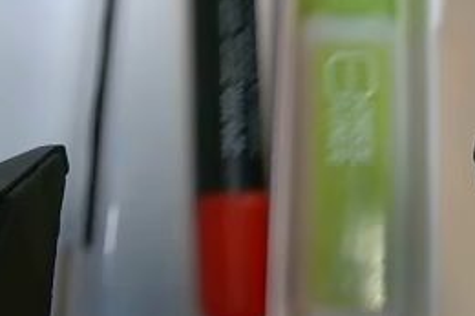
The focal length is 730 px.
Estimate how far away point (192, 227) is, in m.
0.182
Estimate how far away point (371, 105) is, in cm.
17.8
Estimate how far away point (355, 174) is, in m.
0.174
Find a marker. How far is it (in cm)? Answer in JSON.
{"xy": [229, 136], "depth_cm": 17.6}
